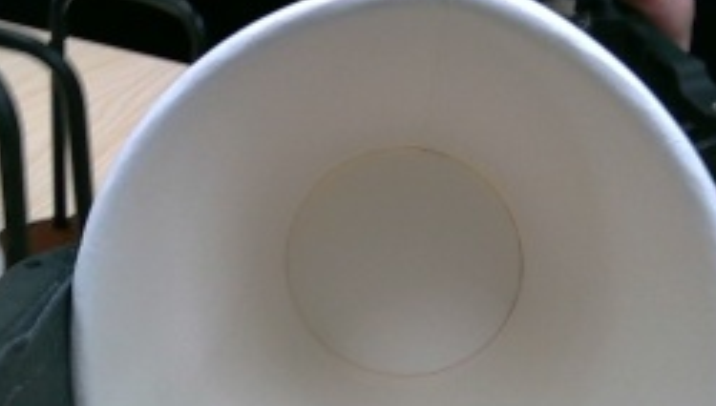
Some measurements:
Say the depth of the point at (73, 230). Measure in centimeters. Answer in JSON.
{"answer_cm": 29}
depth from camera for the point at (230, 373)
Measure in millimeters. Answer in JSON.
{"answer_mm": 99}
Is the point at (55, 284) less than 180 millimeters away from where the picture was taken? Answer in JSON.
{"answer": true}
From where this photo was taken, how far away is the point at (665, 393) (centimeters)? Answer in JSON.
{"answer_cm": 8}
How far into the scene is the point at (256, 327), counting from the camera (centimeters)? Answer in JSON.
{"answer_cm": 11}
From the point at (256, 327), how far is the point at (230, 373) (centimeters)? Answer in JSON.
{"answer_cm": 1}
